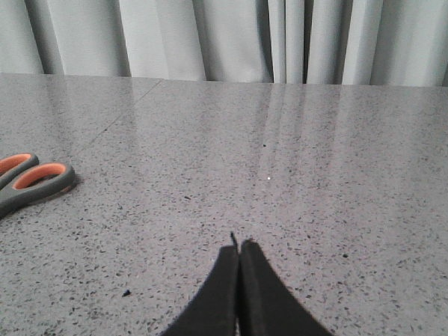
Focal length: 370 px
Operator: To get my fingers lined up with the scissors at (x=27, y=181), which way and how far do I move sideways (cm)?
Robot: Left: 17.1 cm.
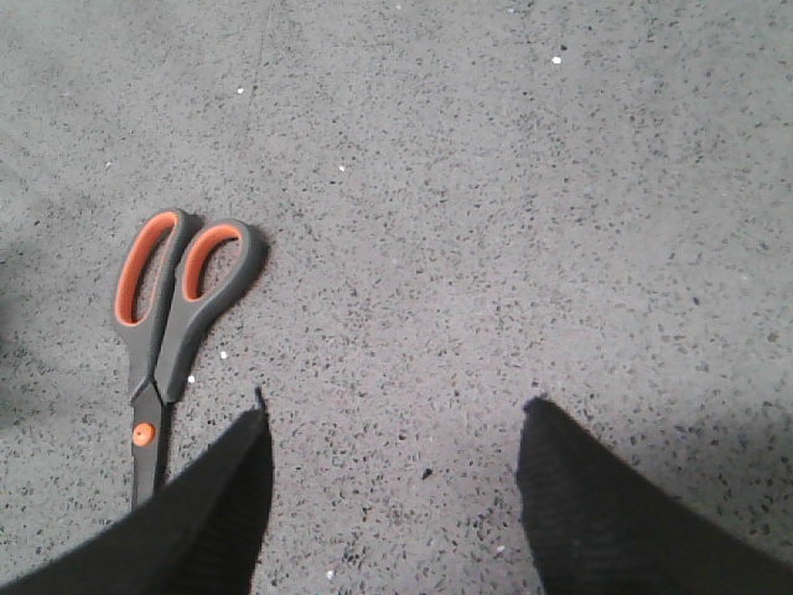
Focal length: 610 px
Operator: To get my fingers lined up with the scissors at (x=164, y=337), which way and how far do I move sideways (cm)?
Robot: Left: 11.1 cm.
